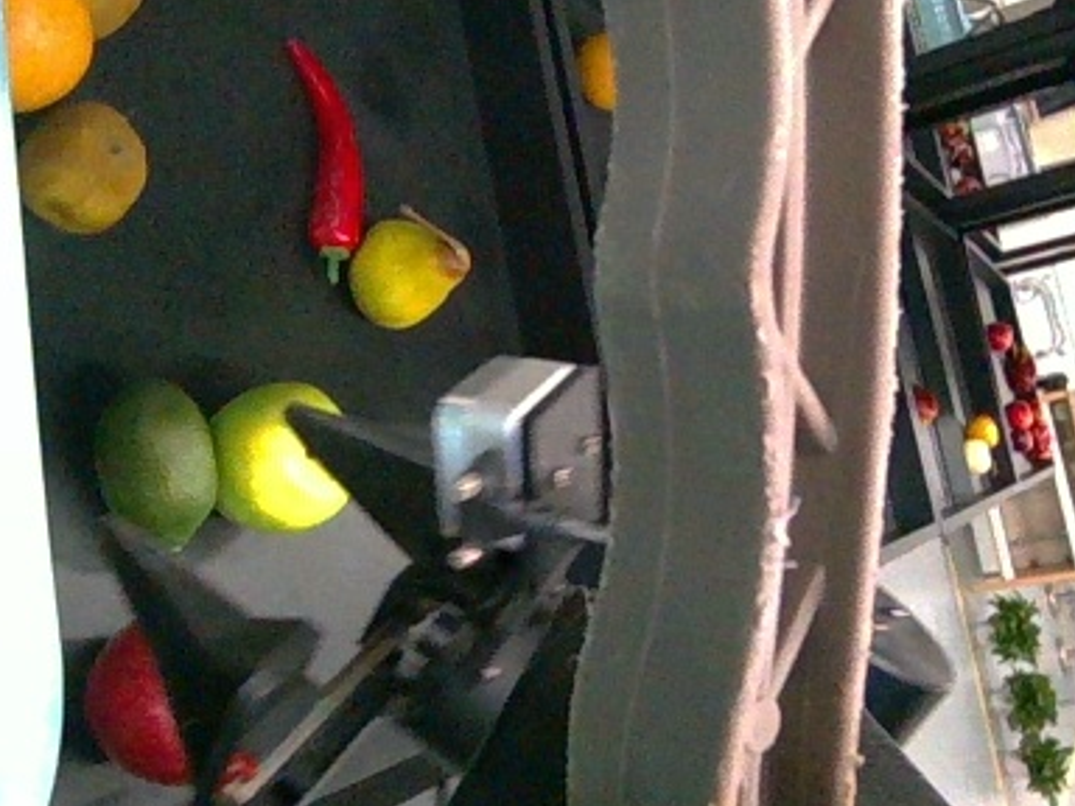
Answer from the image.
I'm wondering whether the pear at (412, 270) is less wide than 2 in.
No
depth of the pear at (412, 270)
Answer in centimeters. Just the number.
72.1
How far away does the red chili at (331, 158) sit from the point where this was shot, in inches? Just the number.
28.5
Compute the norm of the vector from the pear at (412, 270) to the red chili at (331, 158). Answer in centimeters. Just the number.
9.1
